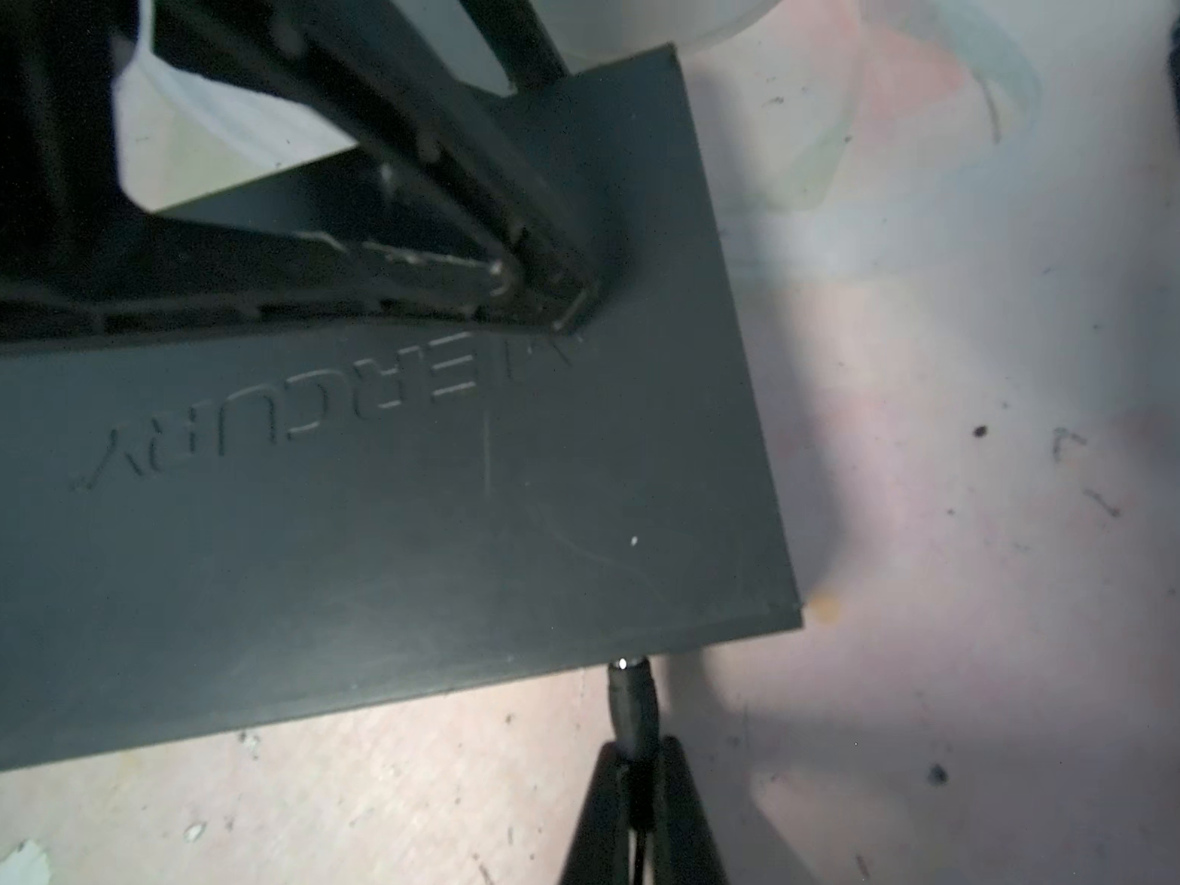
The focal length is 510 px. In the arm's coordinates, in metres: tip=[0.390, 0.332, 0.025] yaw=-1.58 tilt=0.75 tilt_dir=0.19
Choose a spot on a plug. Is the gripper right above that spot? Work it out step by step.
Plug: pixel (630, 701)
Going straight down, the gripper lands at: (635, 755)
Gap right in the picture ~ 0.002 m
Gap up in the picture ~ 0.011 m
Picture right, in the arm's axes = (cos(yaw), sin(yaw)) = (cos(-1.58), sin(-1.58)) = (-0.009, -1.000)
Picture up, in the arm's axes = (-sin(yaw), cos(yaw)) = (1.000, -0.009)
Move = gap right * picture right + gap up * picture up = 0.002 * (-0.009, -1.000) + 0.011 * (1.000, -0.009) = (0.011, -0.002) m
Goal = tip + move = (0.390, 0.332) + (0.011, -0.002) = (0.401, 0.330) m
Distance to move = sqrt(0.011**2 + (-0.002)**2) = 0.011 m
Lined up (within 0.02 m)? 0.011 < 0.02, so yes
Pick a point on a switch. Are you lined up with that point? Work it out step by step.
Switch: pixel (368, 509)
Going straight down, the gripper lands at: (635, 755)
Gap right in the picture ~ -0.045 m
Gap up in the picture ~ 0.043 m
Picture right, in the arm's axes = (cos(yaw), sin(yaw)) = (cos(-1.58), sin(-1.58)) = (-0.009, -1.000)
Picture up, in the arm's axes = (-sin(yaw), cos(yaw)) = (1.000, -0.009)
Move = gap right * picture right + gap up * picture up = -0.045 * (-0.009, -1.000) + 0.043 * (1.000, -0.009) = (0.043, 0.045) m
Goal = tip + move = (0.390, 0.332) + (0.043, 0.045) = (0.433, 0.377) m
Distance to move = sqrt(0.043**2 + 0.045**2) = 0.062 m
Lined up (within 0.02 m)? 0.062 >= 0.02, so no
